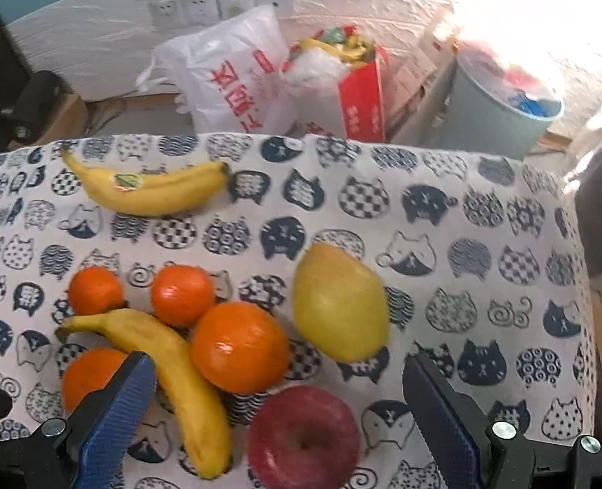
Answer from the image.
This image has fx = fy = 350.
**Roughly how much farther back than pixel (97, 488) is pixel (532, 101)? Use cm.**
42.8 centimetres

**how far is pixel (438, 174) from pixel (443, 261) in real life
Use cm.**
7.4 centimetres

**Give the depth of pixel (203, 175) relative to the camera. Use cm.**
26.0 centimetres

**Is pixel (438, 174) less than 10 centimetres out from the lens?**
No

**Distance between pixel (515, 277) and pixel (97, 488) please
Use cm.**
30.8 centimetres

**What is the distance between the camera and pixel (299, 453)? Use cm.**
16.3 centimetres

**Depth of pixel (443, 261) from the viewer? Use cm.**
27.1 centimetres

